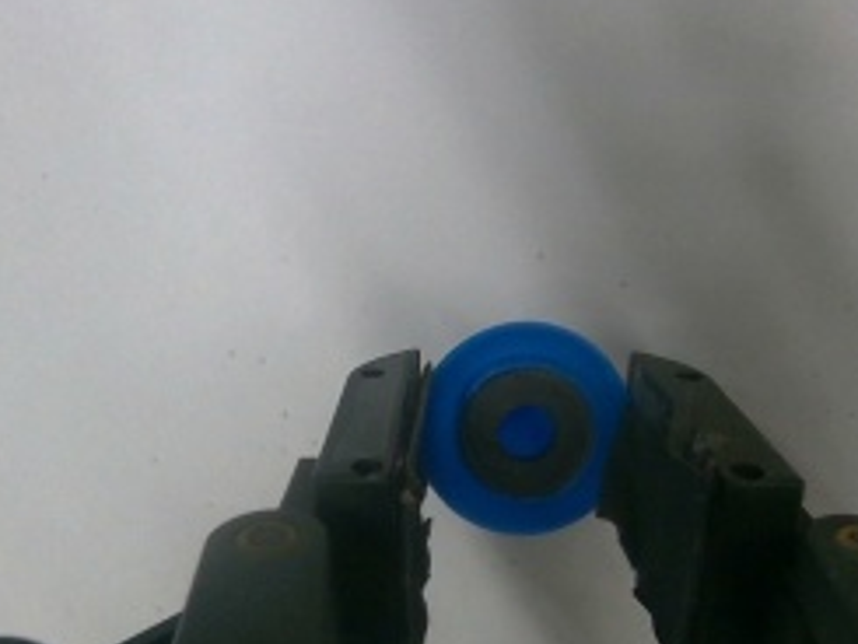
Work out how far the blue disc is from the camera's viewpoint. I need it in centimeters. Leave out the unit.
8.6
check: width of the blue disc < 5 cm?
Yes
